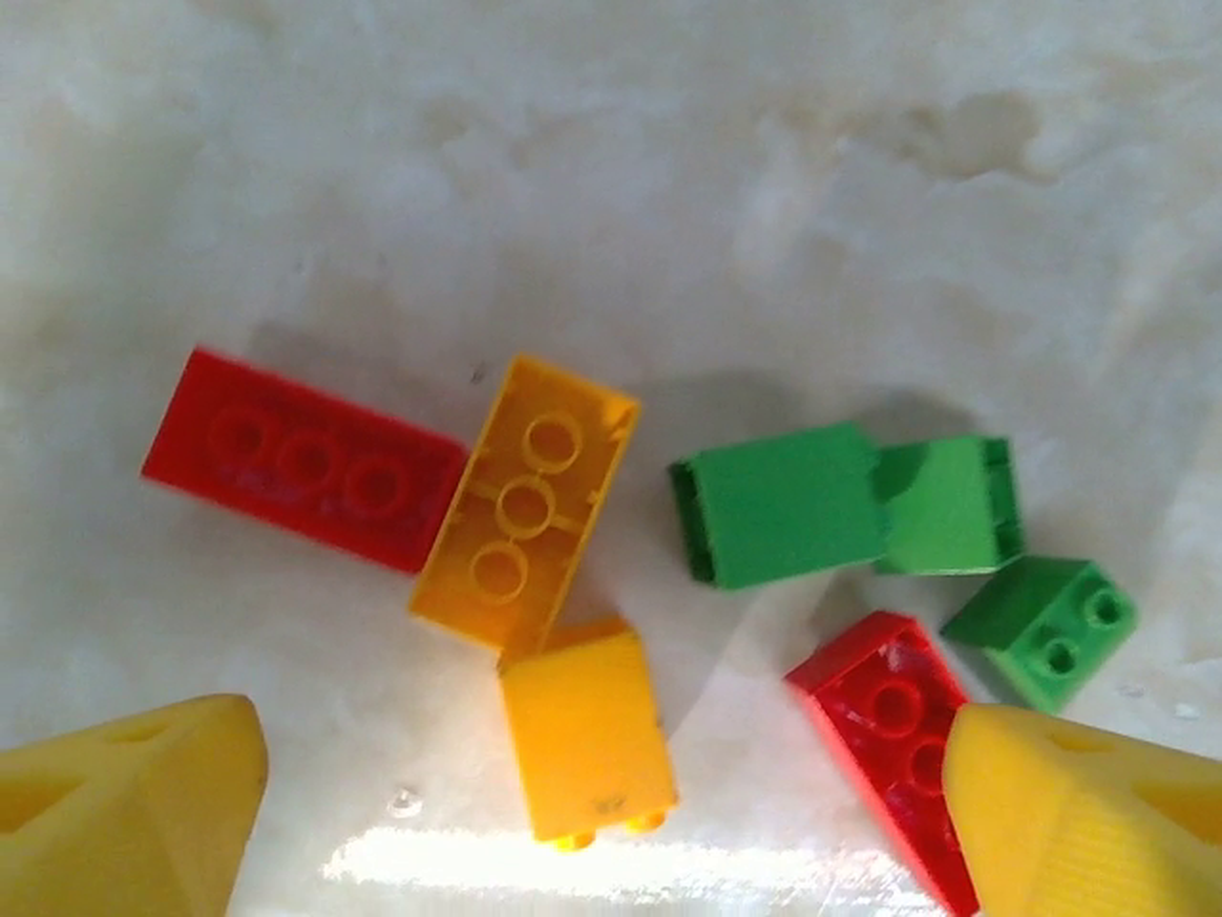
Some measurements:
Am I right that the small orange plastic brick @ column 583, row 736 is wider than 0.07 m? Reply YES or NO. NO
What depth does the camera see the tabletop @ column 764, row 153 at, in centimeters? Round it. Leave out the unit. 20
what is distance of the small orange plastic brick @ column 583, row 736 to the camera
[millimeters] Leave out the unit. 158
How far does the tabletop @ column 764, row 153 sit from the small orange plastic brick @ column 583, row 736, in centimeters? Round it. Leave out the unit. 16
